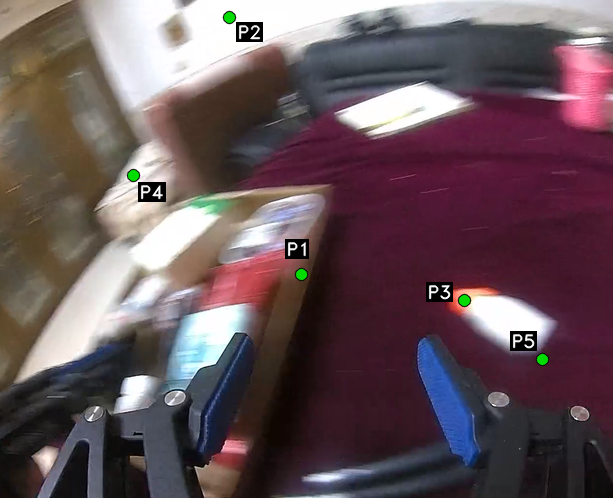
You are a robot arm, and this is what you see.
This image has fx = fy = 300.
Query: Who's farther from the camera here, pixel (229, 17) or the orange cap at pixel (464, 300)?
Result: pixel (229, 17)
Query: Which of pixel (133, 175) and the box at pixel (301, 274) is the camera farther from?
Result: pixel (133, 175)
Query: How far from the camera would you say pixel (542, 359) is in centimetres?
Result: 14.9 cm
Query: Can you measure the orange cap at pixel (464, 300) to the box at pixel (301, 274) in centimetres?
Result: 13.3 cm
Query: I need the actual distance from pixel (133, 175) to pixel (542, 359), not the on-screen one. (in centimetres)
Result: 280.2 cm
